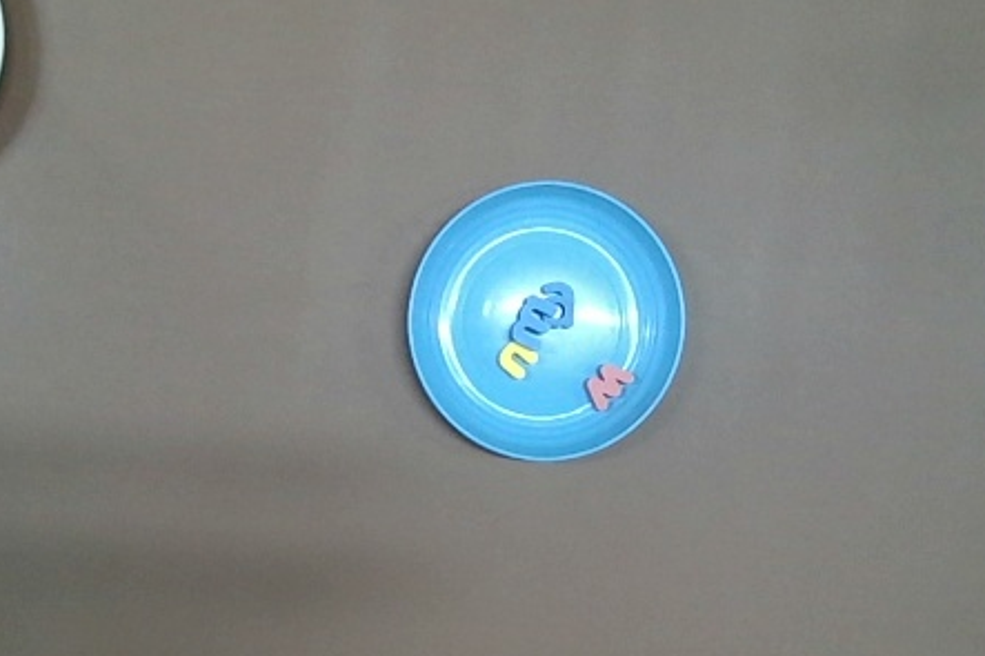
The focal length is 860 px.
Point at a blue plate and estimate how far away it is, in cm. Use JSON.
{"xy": [545, 299], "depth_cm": 62.5}
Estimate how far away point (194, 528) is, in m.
0.635
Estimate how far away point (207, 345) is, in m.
0.625
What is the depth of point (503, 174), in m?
0.624
